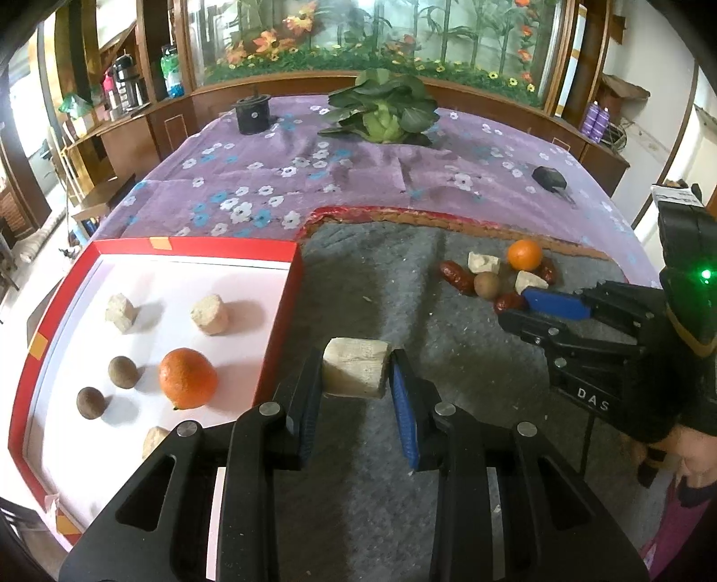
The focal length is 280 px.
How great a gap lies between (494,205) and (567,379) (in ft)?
0.802

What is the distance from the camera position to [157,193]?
0.294 metres

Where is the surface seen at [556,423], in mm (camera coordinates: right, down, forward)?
(143, 94, 141)

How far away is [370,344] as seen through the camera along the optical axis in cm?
11.6

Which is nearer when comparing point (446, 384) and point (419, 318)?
point (446, 384)

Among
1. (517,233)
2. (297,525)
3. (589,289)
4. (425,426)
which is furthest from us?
(517,233)

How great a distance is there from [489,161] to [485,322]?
32.3 cm

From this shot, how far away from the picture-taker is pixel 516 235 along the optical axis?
0.807 ft

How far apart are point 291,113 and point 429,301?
1.632 ft

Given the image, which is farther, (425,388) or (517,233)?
(517,233)

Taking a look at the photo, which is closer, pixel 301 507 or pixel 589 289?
pixel 301 507

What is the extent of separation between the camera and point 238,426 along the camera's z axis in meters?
0.069

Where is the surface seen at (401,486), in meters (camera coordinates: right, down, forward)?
(0.025, 0.106, 0.122)

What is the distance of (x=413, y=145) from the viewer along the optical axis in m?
0.343

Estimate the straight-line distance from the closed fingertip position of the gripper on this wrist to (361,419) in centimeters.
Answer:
4.1

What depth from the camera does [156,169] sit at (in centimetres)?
32.4

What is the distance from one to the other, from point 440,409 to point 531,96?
1602mm

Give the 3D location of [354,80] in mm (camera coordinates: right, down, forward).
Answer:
(-5, -929, 952)

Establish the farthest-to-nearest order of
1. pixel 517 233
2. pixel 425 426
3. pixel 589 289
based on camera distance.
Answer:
pixel 517 233 > pixel 589 289 > pixel 425 426

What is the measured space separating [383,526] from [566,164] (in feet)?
2.281

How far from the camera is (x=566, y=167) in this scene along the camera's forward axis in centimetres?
42.3

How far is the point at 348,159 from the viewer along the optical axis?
0.337 meters

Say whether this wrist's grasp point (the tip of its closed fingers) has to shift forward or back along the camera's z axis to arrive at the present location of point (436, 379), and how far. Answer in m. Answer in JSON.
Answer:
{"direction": "forward", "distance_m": 0.033}

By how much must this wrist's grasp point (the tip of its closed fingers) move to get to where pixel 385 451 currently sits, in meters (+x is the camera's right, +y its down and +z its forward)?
(0.017, 0.053, 0.003)

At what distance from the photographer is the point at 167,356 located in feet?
0.410

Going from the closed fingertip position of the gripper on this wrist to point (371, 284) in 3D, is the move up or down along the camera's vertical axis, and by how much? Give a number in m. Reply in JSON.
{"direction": "up", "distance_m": 0.041}

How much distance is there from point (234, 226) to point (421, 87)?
321 mm
